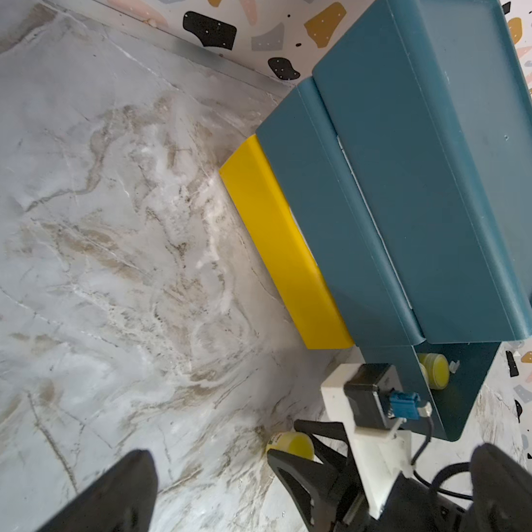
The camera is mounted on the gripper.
Would the yellow slab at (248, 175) remain out ahead of the end effector after it moves 40cm forward? Format: JSON
Answer:
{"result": false}
Gripper-to-yellow slab alignment offset, please. Answer in centimetres. Format: JSON Positive means right and down.
Answer:
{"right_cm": -5.8, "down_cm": -3.3}
